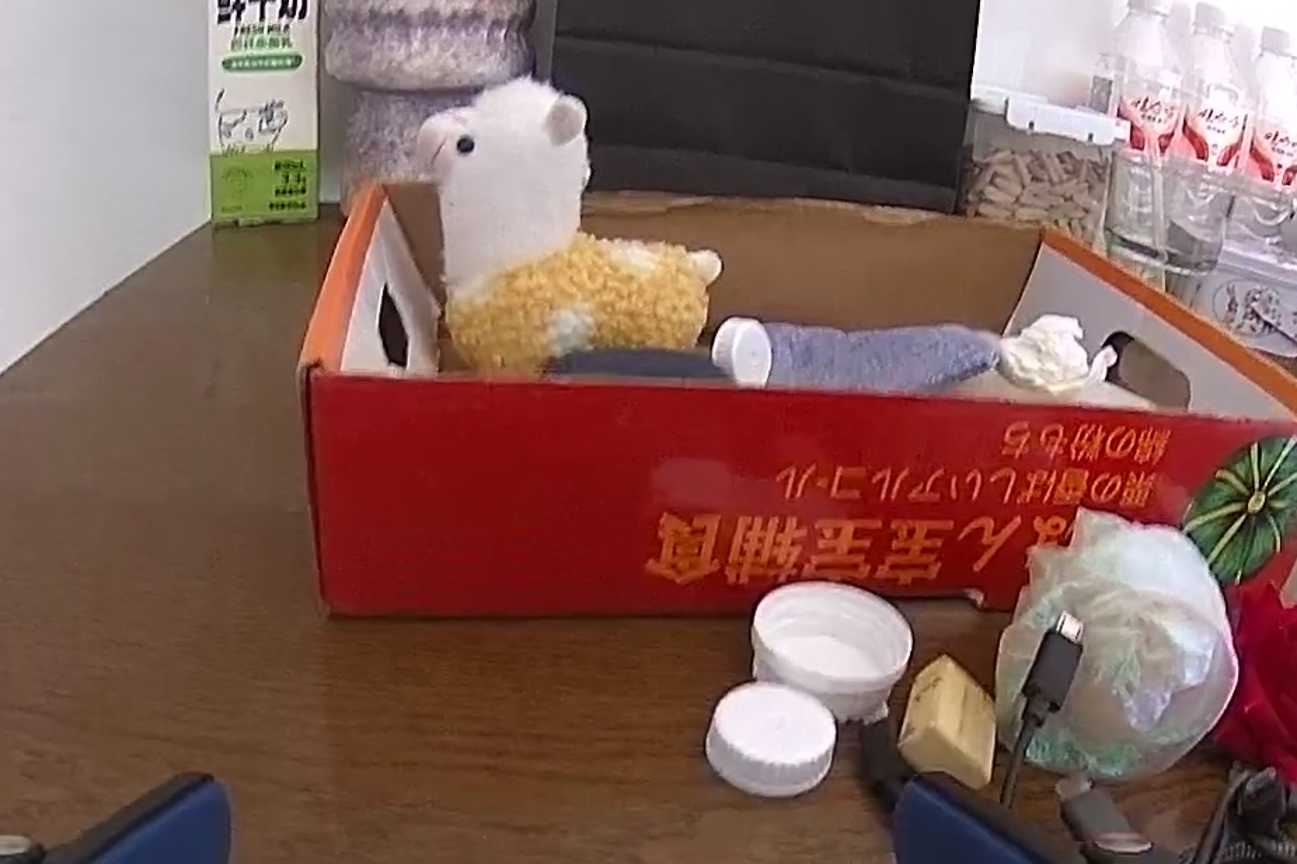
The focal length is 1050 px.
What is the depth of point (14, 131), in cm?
71.5
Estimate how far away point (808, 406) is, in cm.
25.1
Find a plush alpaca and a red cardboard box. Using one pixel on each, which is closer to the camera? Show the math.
Plush alpaca: at (539, 291), depth: about 38.4 cm
Red cardboard box: at (460, 493), depth: about 25.7 cm
Depths: 25.7 < 38.4
Closer to the camera: red cardboard box
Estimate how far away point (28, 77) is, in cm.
69.4
